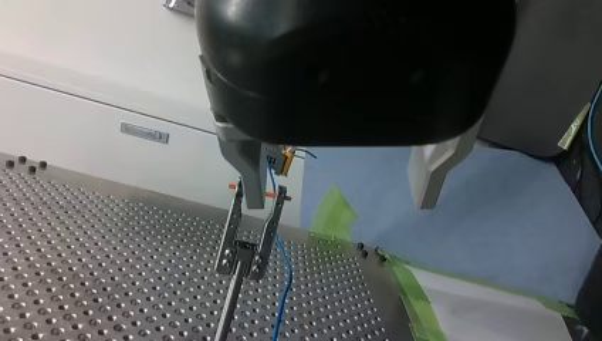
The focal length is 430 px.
estimated depth of point x=152, y=111: 43.9 in
range to point x=9, y=181: 22.0 in
Euclidean point x=12, y=174–point x=183, y=110: 26.3 in
camera distance point x=200, y=193 minus point x=12, y=174: 22.0 in
estimated 3D distance, point x=9, y=181 to point x=39, y=36: 35.1 in
distant one of point x=406, y=203, point x=183, y=110: Point x=183, y=110
point-to-point distance point x=406, y=203–point x=152, y=111: 26.7 in
